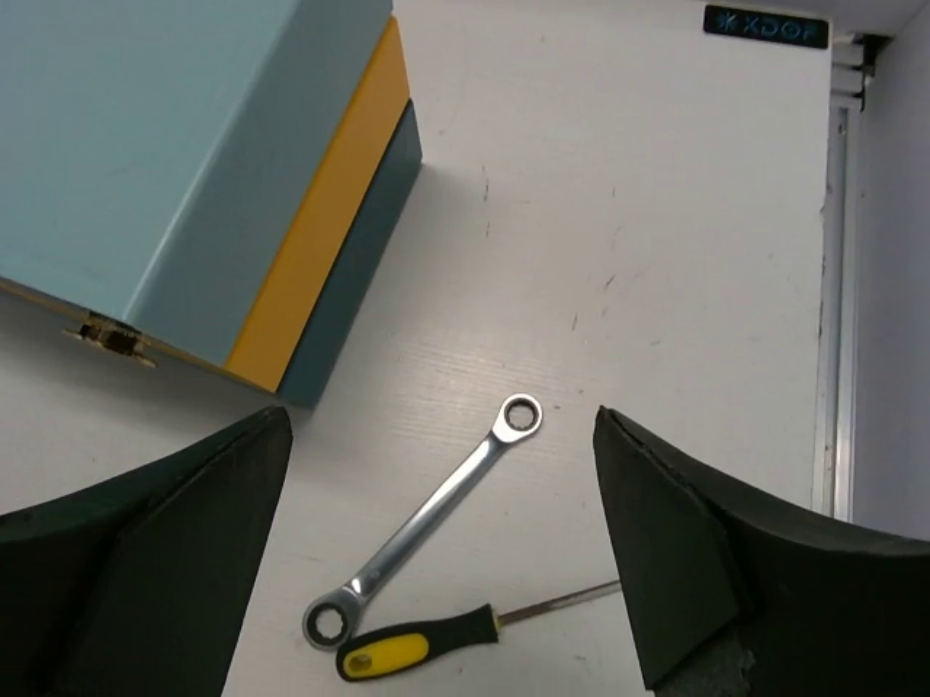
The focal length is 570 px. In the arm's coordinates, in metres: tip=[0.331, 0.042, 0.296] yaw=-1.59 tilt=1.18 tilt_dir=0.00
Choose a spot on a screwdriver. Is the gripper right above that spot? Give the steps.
Screwdriver: at (385, 652)
Where the gripper would land: (473, 489)
Gap right in the image ≈ -0.055 m
Gap up in the image ≈ -0.106 m
Image right, in the arm's axes = (cos(yaw), sin(yaw)) = (cos(-1.59), sin(-1.59)) = (-0.019, -1.000)
Image up, in the arm's axes = (-sin(yaw), cos(yaw)) = (1.000, -0.019)
Move = gap right * image right + gap up * image up = -0.055 * (-0.019, -1.000) + (-0.106) * (1.000, -0.019) = (-0.105, 0.057) m
Goal = tip + move = (0.331, 0.042) + (-0.105, 0.057) = (0.226, 0.099) m
Distance to move = sqrt((-0.105)^2 + 0.057^2) = 0.119 m
Lined up (within 0.02 m)? 0.119 >= 0.02, so no
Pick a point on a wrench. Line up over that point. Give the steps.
Wrench: at (350, 598)
Where the gripper would land: (473, 489)
Gap right in the image ≈ -0.086 m
Gap up in the image ≈ -0.077 m
Image right, in the arm's axes = (cos(yaw), sin(yaw)) = (cos(-1.59), sin(-1.59)) = (-0.019, -1.000)
Image up, in the arm's axes = (-sin(yaw), cos(yaw)) = (1.000, -0.019)
Move = gap right * image right + gap up * image up = -0.086 * (-0.019, -1.000) + (-0.077) * (1.000, -0.019) = (-0.075, 0.087) m
Goal = tip + move = (0.331, 0.042) + (-0.075, 0.087) = (0.256, 0.129) m
Distance to move = sqrt((-0.075)^2 + 0.087^2) = 0.115 m
Lined up already (within 0.02 m)? 0.115 >= 0.02, so no
